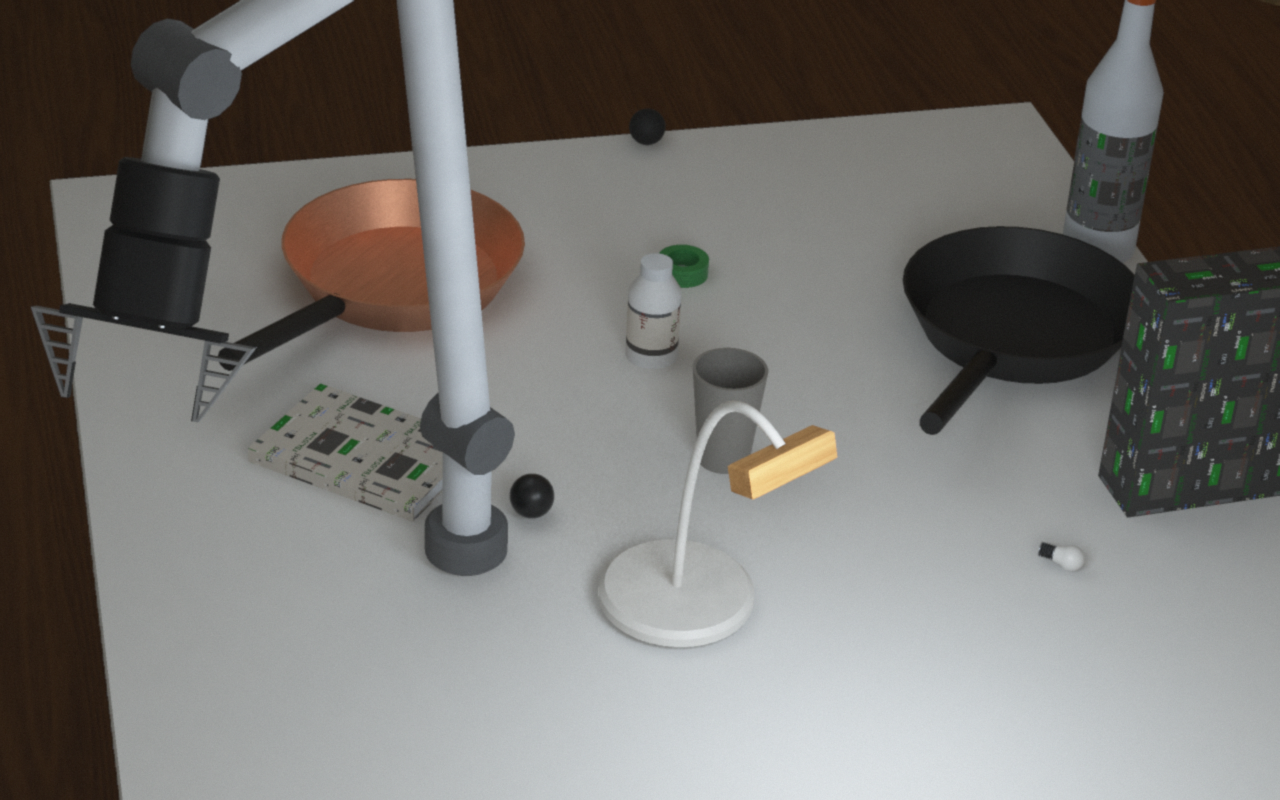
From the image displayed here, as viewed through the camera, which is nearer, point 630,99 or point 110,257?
point 110,257

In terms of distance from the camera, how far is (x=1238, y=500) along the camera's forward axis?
7.785ft

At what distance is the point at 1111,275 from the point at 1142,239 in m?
1.547

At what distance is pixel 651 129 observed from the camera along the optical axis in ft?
9.289

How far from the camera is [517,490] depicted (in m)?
2.287

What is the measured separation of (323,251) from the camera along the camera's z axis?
2643mm

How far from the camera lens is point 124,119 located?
429.3 cm

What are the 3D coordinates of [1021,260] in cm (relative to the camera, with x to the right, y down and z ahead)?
(38.8, -14.2, 266.5)

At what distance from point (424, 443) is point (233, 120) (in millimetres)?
2060

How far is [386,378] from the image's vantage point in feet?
8.114

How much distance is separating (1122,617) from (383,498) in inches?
25.47

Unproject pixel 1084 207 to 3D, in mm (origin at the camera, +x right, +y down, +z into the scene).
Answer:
(453, -196, 2670)

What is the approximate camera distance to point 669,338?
8.175ft

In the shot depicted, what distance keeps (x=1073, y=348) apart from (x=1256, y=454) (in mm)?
269

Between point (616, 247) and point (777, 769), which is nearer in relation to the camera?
point (777, 769)

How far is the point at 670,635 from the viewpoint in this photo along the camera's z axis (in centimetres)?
216.3
